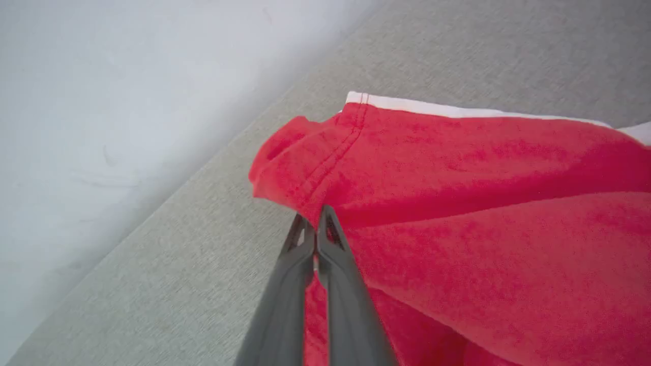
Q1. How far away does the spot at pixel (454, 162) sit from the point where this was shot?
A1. 15.5 centimeters

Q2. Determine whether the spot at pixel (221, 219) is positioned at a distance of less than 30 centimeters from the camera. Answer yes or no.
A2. yes

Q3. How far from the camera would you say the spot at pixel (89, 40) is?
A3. 18.2 centimeters

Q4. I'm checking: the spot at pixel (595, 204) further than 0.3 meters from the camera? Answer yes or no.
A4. no

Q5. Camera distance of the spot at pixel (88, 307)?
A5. 21.2 centimeters

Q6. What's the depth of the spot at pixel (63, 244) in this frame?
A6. 31.2 centimeters

